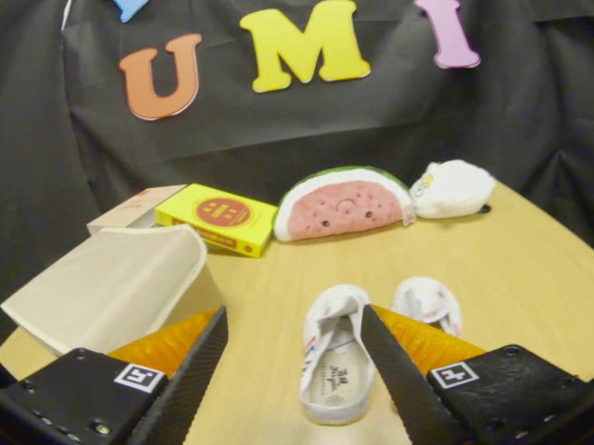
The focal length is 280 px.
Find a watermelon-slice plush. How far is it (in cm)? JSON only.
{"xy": [348, 200], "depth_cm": 55.1}
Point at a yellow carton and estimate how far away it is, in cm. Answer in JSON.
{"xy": [229, 219], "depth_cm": 60.2}
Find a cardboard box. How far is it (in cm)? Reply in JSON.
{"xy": [134, 213], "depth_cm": 57.3}
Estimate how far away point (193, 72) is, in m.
0.79
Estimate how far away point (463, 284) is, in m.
0.36
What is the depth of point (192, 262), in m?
0.32
